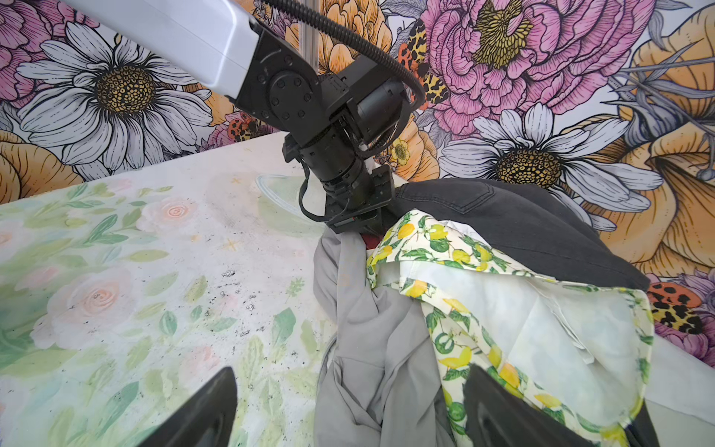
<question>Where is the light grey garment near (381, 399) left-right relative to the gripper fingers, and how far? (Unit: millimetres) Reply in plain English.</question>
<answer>Lining my fingers up with the light grey garment near (381, 399) takes a sideways move of 35 millimetres to the right.</answer>
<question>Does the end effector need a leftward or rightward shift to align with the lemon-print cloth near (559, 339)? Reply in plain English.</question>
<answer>Relative to my fingers, the lemon-print cloth near (559, 339) is on my right.</answer>
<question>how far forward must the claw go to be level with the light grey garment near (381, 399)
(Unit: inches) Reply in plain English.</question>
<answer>The approach-axis offset between the TCP and the light grey garment near (381, 399) is 4.2 inches.</answer>
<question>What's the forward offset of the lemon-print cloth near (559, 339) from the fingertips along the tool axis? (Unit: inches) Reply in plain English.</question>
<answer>Measured along the approach axis, the fingertips are short of the lemon-print cloth near (559, 339) by 4.8 inches.</answer>
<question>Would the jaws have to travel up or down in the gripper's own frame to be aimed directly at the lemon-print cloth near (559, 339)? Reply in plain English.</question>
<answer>In gripper coordinates, the vertical direction toward the lemon-print cloth near (559, 339) is down.</answer>
